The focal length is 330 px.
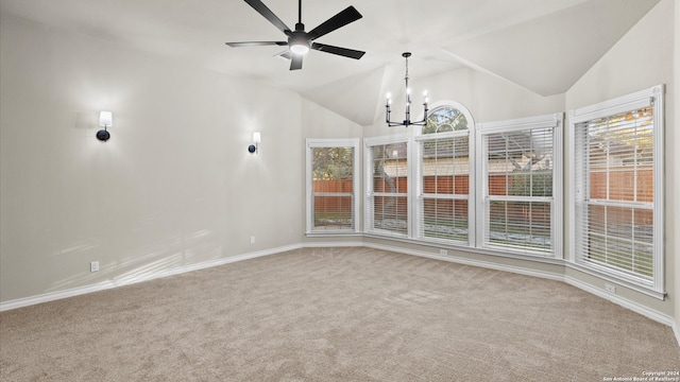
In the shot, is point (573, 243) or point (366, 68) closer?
point (573, 243)

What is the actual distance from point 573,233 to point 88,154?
6.03 meters

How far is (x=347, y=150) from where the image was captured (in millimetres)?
6551

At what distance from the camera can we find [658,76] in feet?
10.2

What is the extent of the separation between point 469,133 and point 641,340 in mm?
3263

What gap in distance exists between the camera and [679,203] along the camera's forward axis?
9.05 feet

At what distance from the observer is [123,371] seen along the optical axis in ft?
7.45

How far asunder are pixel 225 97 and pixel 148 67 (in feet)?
3.76

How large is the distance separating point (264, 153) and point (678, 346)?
5.50 metres

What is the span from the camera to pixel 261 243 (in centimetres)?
584

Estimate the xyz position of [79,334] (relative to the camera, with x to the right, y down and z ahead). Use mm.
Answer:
(-2241, 1237, 2838)

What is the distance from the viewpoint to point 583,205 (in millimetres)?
4051

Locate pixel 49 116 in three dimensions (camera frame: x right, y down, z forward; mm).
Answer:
(-3226, -831, 3666)

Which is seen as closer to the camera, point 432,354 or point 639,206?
point 432,354

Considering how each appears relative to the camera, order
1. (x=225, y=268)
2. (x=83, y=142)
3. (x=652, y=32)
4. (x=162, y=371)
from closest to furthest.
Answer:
(x=162, y=371)
(x=652, y=32)
(x=83, y=142)
(x=225, y=268)

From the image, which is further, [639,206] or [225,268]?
[225,268]

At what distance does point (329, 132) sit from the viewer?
646cm

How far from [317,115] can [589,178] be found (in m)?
4.44

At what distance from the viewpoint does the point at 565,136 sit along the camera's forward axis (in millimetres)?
4258

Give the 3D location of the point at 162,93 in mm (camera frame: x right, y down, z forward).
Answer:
(-2463, -1345, 4570)

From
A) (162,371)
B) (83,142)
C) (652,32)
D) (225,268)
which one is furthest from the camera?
(225,268)

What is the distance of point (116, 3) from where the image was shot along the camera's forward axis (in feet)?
10.6

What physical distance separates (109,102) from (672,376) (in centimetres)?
593
